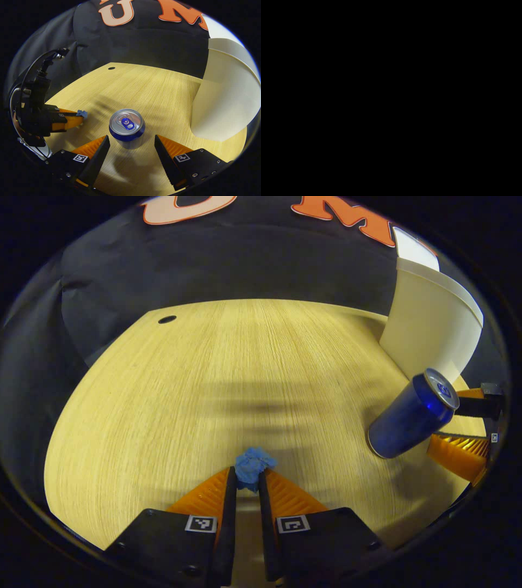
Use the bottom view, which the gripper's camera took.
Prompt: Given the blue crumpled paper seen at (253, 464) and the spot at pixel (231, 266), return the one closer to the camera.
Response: blue crumpled paper seen at (253, 464)

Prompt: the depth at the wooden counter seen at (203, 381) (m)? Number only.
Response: 0.228

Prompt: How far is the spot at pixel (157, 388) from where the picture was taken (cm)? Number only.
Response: 21.7

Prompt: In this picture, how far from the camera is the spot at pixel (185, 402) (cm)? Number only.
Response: 20.2

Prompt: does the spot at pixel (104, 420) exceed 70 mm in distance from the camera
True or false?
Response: true

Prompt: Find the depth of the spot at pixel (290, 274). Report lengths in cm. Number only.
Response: 42.5

